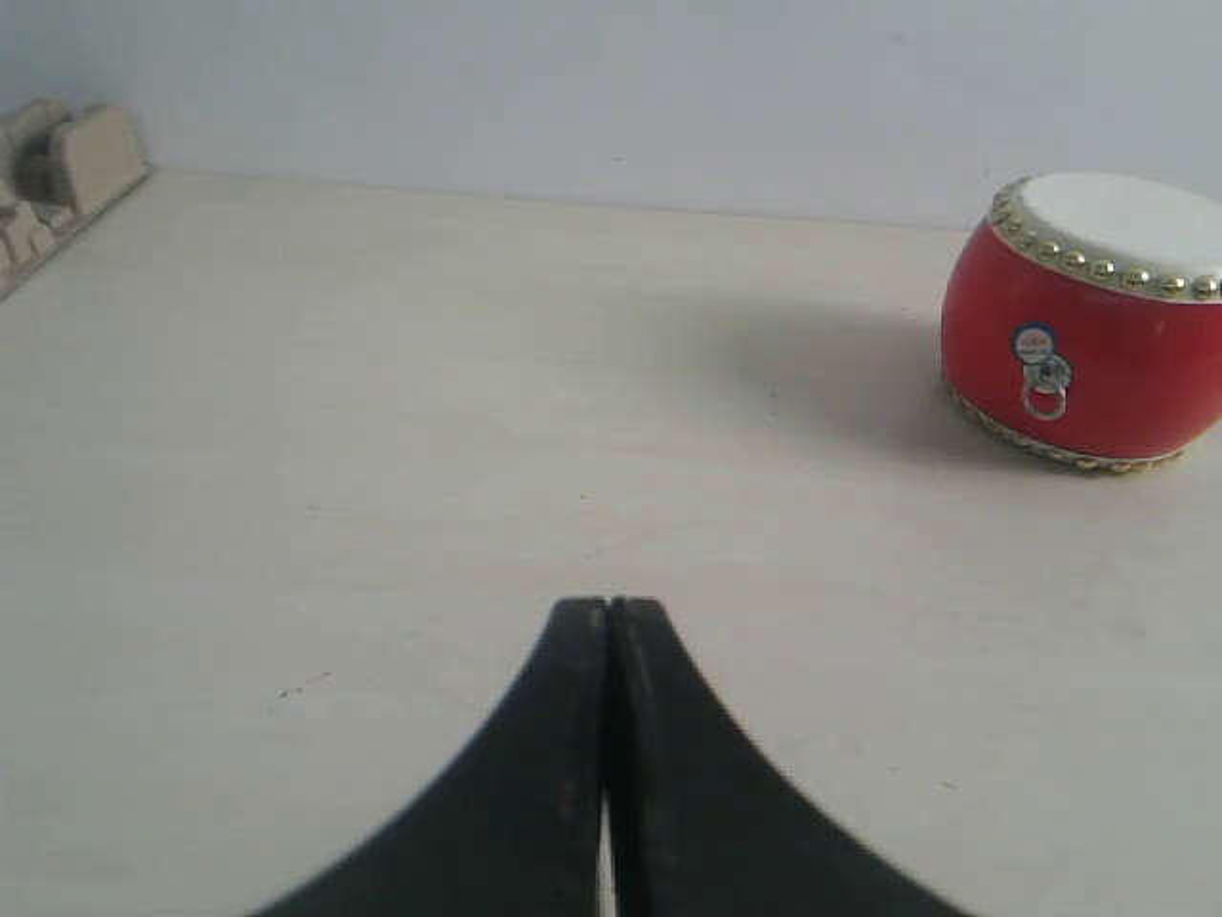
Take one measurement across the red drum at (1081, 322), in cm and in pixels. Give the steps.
True size: about 14.3 cm
Edges: (1081, 174), (1081, 467)
Size in pixels = 467 - 174 = 293 px
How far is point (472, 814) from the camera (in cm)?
7.0
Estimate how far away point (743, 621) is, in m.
0.361
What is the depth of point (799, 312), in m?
0.565
